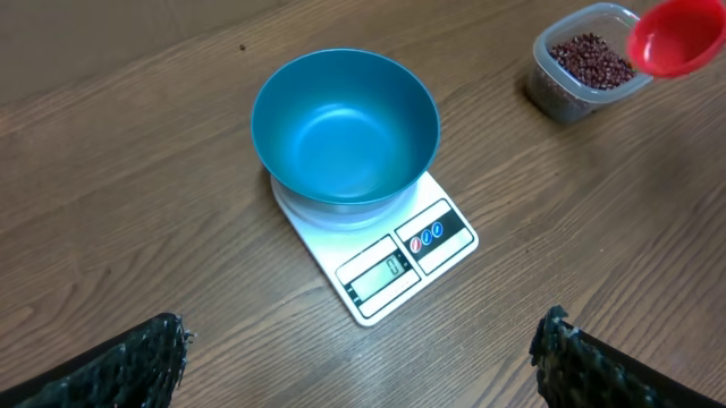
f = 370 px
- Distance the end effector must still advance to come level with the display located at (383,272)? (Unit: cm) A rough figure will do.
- 22 cm
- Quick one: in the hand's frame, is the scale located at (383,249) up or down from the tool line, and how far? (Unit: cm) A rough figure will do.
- down 13 cm
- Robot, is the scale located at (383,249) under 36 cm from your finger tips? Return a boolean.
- true
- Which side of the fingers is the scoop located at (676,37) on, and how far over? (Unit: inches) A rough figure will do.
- right 10 in
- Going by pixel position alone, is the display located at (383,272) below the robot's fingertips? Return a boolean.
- false
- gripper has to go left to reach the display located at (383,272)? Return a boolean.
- false
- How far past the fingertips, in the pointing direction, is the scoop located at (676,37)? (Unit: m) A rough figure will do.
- 0.27 m
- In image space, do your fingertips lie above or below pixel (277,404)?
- above
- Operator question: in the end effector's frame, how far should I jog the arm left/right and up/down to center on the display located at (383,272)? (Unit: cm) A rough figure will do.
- right 2 cm, down 14 cm
